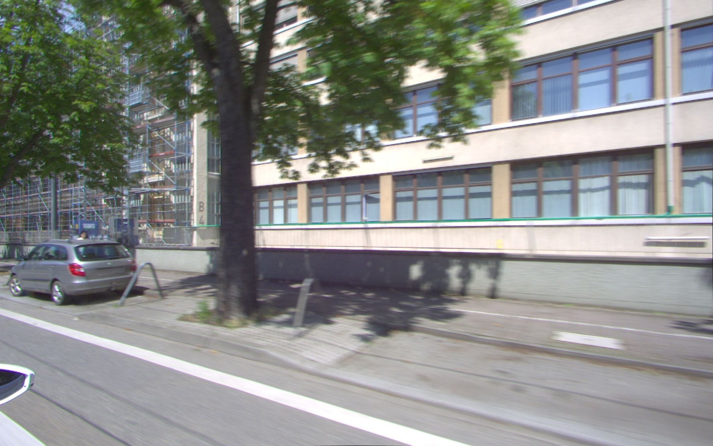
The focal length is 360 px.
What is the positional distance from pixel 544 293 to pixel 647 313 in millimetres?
1650

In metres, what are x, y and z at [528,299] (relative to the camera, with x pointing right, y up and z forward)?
(3.56, -1.39, 7.58)

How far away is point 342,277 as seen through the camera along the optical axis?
395 inches

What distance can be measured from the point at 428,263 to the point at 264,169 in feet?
59.2

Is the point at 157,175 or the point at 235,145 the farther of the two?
the point at 157,175

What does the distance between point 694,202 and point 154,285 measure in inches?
736

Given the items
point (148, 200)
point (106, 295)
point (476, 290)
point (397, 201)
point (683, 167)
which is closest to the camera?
point (476, 290)

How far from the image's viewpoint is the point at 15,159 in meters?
16.3

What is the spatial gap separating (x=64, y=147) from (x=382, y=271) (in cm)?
1299

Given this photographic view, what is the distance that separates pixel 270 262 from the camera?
11500 mm

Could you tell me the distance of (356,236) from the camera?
20399 millimetres

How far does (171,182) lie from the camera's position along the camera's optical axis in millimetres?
24346

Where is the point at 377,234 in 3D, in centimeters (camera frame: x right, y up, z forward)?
(109, -24, 1974)

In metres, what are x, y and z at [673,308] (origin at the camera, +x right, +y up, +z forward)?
(5.51, -1.32, 6.35)

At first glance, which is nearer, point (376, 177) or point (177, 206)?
point (376, 177)

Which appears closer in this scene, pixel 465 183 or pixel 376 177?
pixel 465 183

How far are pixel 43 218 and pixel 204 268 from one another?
44.8m

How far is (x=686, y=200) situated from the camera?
13.5 metres

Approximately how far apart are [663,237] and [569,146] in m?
4.65

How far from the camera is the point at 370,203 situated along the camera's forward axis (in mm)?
20654

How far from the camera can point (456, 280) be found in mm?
8358

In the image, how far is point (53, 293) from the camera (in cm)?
1010

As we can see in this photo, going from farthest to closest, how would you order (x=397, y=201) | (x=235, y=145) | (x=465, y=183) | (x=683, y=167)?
1. (x=397, y=201)
2. (x=465, y=183)
3. (x=683, y=167)
4. (x=235, y=145)
